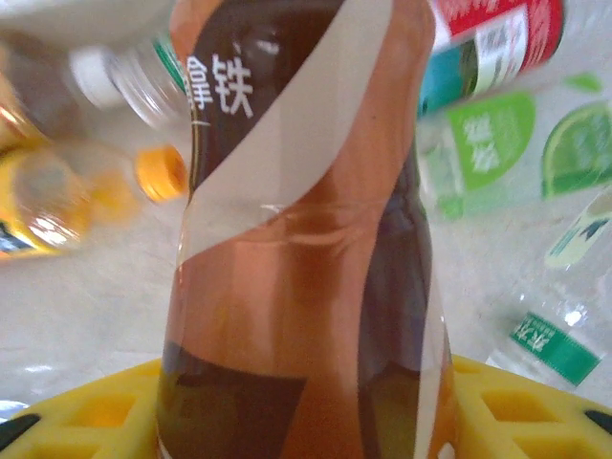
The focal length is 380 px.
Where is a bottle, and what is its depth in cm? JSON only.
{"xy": [67, 190], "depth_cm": 21.3}
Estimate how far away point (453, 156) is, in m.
0.182
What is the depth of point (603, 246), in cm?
19.0
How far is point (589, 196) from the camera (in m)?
0.229
